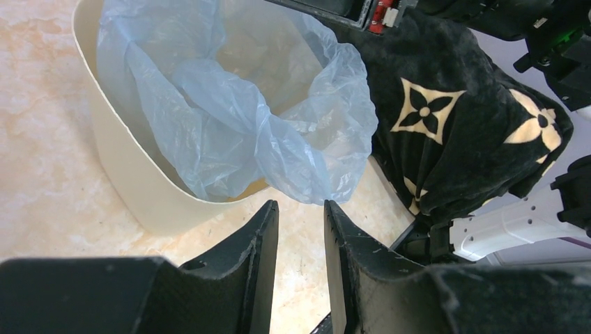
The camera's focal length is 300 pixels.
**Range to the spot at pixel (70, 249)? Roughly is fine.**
37 centimetres.

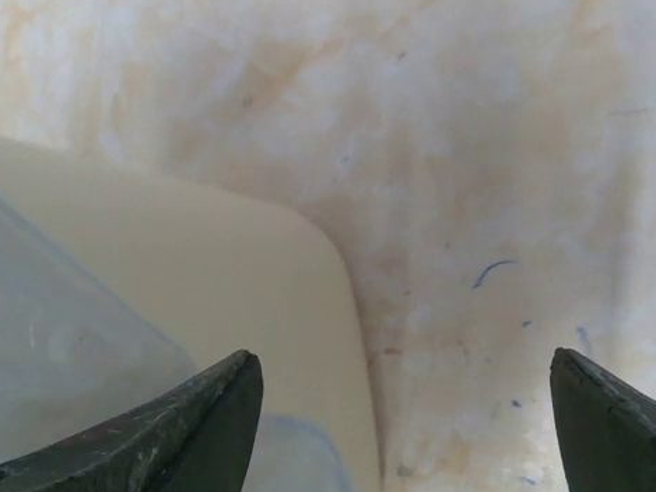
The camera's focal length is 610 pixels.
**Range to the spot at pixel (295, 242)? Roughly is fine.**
27 centimetres.

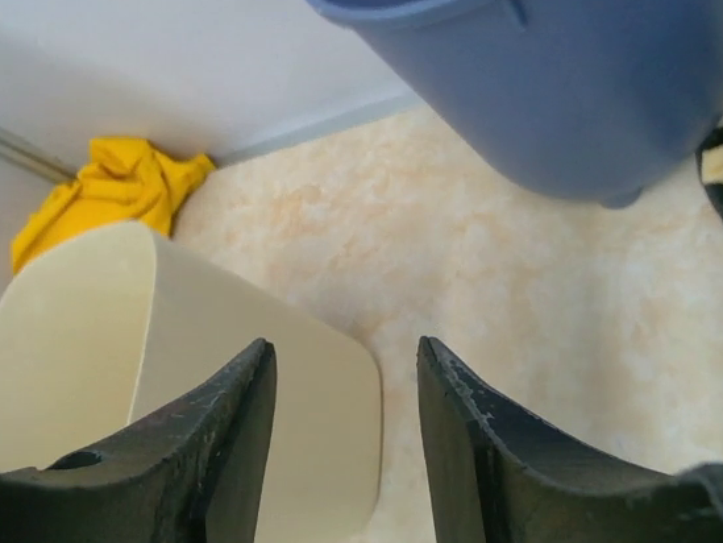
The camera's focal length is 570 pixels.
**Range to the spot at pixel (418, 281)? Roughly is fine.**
54 centimetres.

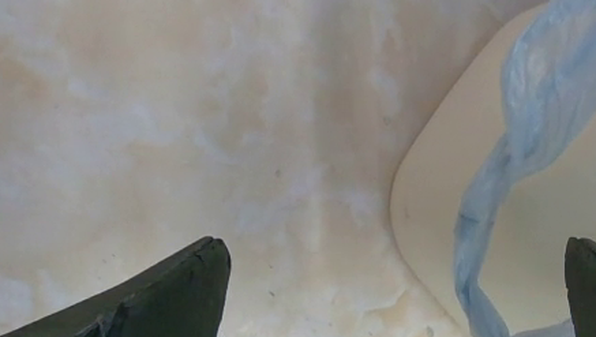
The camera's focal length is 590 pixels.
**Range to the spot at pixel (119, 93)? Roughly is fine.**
23 centimetres.

